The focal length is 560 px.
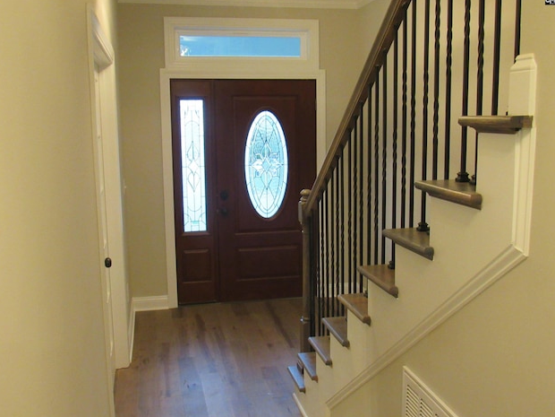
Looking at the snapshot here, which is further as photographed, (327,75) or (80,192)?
(327,75)

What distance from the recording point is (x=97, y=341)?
2214mm

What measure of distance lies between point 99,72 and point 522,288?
10.1 feet

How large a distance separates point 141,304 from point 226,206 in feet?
3.93

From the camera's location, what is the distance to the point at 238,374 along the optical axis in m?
3.81

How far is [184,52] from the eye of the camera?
5.01m

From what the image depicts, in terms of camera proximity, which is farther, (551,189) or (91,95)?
(91,95)

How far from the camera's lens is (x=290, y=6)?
5090 millimetres

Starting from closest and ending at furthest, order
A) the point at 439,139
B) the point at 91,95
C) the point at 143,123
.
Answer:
the point at 91,95 → the point at 439,139 → the point at 143,123

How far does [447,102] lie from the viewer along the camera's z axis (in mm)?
1810

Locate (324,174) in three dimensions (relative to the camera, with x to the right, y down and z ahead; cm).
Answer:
(24, -17, 279)

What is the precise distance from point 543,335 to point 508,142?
1.46ft

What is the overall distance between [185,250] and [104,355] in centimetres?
284

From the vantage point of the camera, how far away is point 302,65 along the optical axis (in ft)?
17.1

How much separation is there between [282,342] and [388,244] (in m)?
1.22

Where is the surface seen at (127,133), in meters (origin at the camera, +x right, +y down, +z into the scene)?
(-1.33, -0.67, 4.93)

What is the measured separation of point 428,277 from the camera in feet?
5.55

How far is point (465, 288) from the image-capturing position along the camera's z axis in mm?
1503

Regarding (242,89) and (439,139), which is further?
(242,89)

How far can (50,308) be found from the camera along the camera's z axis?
4.54ft

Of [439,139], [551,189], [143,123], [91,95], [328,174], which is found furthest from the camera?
[143,123]

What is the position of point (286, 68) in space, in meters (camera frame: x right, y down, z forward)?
(0.09, -1.30, 5.17)

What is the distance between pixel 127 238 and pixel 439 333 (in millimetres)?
3634
